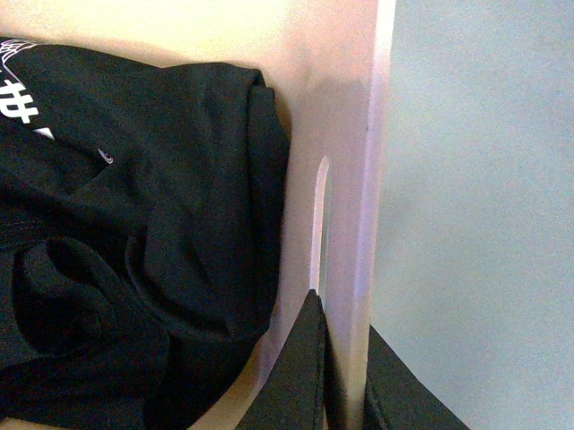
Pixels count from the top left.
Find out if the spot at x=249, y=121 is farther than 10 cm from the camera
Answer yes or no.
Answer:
Yes.
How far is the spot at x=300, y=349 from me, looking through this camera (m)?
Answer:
Looks like 0.072 m.
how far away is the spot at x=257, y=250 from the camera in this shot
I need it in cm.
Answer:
It's about 19.8 cm away.
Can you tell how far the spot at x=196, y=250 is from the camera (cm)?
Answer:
Somewhere near 19.3 cm.
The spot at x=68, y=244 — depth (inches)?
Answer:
About 8.1 in.
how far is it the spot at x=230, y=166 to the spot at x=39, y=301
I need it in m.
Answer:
My estimate is 0.135 m.
